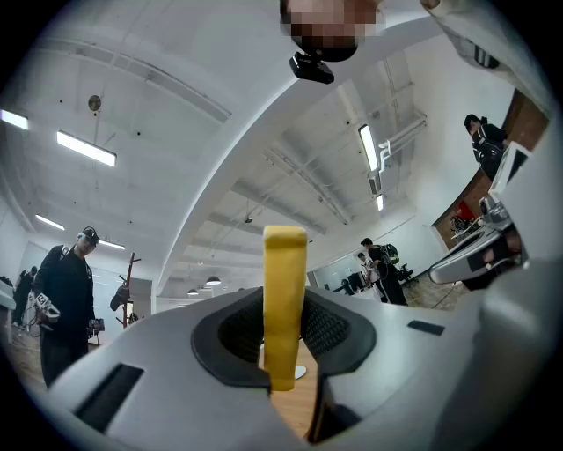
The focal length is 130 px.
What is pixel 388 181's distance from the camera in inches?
112.89

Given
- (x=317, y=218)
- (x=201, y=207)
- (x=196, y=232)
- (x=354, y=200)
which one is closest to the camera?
(x=201, y=207)

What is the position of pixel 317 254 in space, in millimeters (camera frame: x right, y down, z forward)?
(1828, 1551, 6420)

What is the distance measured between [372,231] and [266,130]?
6.021m

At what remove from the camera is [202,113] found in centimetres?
153.3

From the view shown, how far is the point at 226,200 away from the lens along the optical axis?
329.4cm

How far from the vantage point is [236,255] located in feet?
19.275

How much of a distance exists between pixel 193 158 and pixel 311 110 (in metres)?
2.332

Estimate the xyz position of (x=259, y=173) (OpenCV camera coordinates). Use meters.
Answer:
(-0.463, -1.106, 2.865)

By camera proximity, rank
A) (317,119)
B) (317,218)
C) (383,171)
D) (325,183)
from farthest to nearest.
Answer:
(317,218) > (325,183) > (383,171) > (317,119)

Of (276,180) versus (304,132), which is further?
(276,180)

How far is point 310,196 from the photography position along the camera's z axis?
393.1cm

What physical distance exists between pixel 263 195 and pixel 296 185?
89.2 centimetres

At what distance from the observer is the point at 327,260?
6.010 meters

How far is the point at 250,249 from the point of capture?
599.0 cm

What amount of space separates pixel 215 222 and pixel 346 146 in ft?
12.791

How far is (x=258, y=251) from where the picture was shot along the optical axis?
6.299 metres

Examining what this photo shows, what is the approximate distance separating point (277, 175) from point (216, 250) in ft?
12.863

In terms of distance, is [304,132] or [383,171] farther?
[383,171]

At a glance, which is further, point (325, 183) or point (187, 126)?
point (325, 183)

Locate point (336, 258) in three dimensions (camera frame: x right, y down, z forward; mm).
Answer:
(2577, 1634, 5753)

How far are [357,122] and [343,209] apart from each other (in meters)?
3.233

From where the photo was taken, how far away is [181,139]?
1765 millimetres
